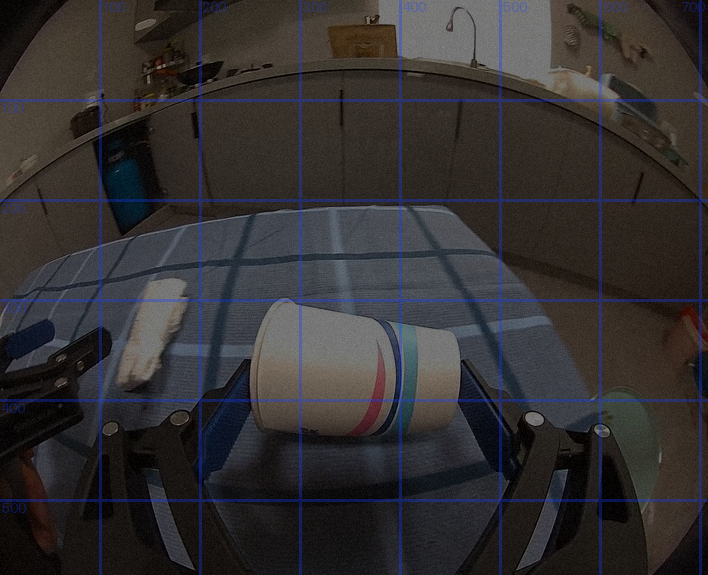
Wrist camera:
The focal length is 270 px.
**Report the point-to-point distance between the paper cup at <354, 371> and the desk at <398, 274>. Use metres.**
About 0.159 m.

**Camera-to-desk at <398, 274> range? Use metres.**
0.249 m from the camera.

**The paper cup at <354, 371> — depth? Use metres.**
About 0.102 m.

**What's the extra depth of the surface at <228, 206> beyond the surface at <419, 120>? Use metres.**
Just about 0.532 m.

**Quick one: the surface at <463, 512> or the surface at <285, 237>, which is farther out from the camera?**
The surface at <285, 237>.

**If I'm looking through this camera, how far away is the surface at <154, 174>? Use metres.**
Roughly 1.319 m.

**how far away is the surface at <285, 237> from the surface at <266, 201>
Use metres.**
Approximately 1.098 m.

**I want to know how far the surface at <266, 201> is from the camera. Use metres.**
Around 1.255 m.

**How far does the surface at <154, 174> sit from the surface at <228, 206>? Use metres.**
Approximately 0.692 m.

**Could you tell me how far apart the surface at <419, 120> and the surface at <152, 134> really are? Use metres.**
I get 1.537 m.

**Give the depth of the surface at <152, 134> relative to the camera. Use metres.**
Roughly 1.117 m.

